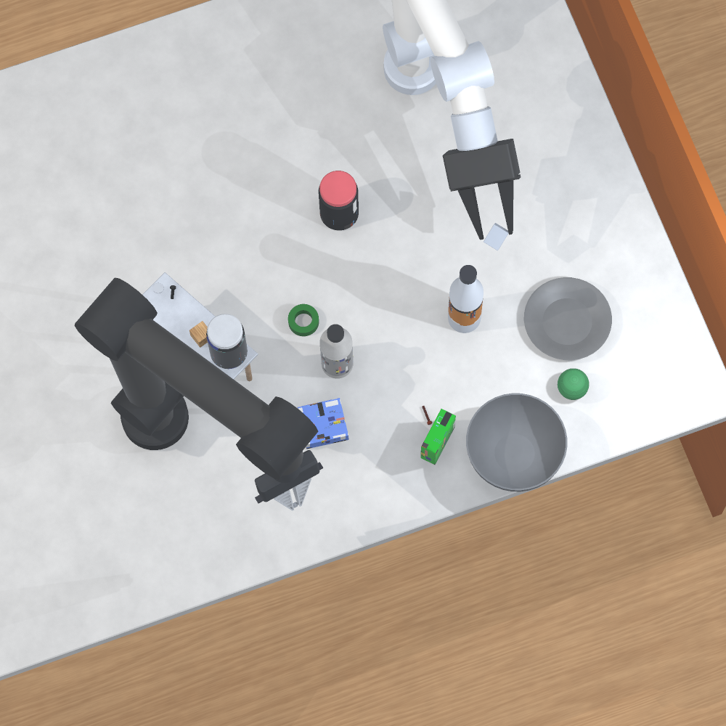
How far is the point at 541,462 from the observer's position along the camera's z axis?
4.40 m

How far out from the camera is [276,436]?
3.95m

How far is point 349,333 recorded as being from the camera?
436.0cm

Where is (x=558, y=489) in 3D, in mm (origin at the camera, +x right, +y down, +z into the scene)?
(409, 265, 5173)

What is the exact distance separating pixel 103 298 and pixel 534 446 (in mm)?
891

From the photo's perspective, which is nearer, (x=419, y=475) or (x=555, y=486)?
(x=419, y=475)

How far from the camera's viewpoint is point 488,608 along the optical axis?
16.714 feet

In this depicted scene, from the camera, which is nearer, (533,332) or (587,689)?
(533,332)

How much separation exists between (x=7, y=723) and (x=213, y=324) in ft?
4.08

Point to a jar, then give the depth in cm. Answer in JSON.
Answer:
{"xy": [226, 341], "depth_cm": 418.8}

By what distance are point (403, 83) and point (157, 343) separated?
35.87 inches

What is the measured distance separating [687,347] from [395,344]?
1.736ft

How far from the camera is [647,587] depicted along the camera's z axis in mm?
5105

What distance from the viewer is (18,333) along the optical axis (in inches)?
176.92

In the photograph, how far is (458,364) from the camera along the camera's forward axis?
446.7cm

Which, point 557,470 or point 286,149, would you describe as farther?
point 286,149

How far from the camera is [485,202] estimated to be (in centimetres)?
456.6

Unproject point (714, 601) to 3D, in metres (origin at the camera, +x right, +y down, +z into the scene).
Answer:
(0.723, 0.491, 5.095)
